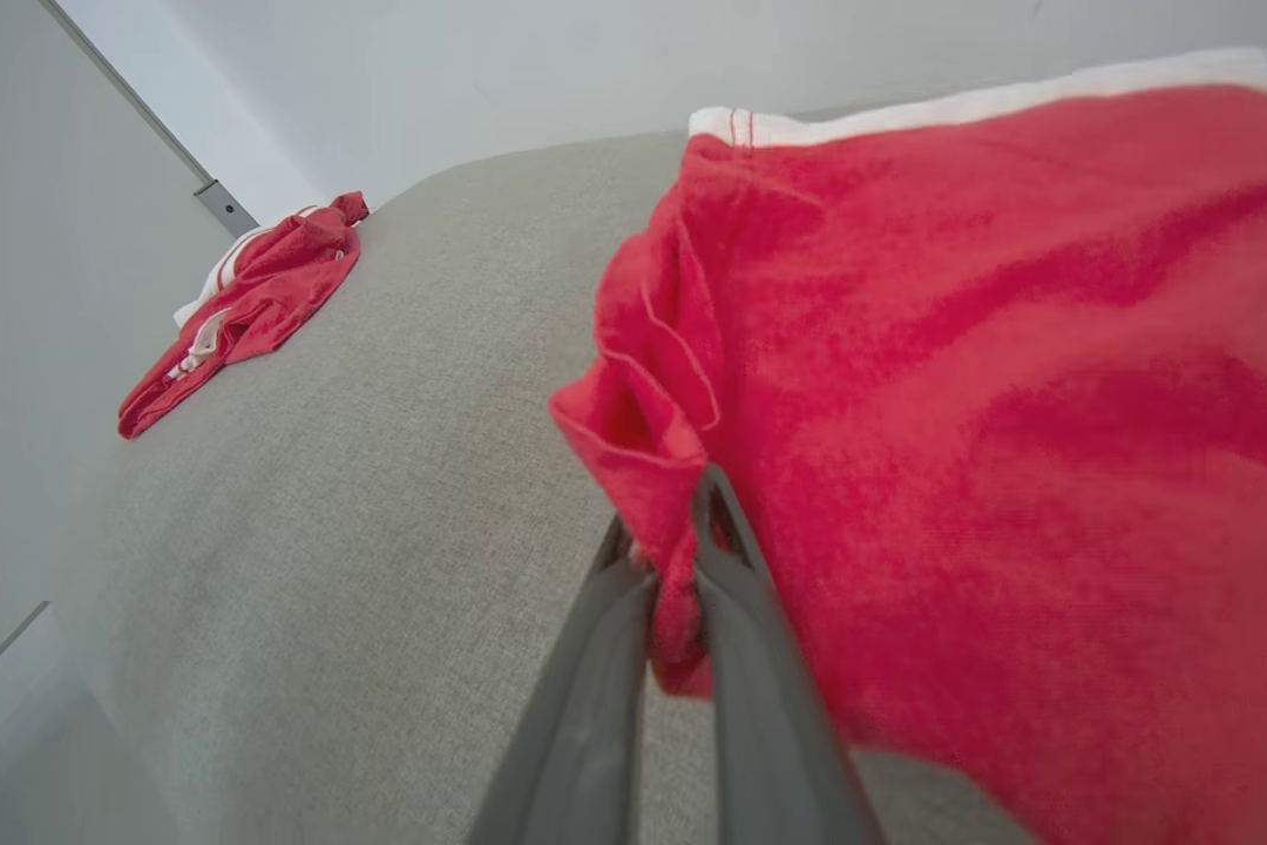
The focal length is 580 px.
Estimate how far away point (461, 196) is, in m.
0.459
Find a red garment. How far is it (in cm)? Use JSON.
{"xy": [292, 265], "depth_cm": 41.2}
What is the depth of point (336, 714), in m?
0.181
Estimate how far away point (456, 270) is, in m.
0.338
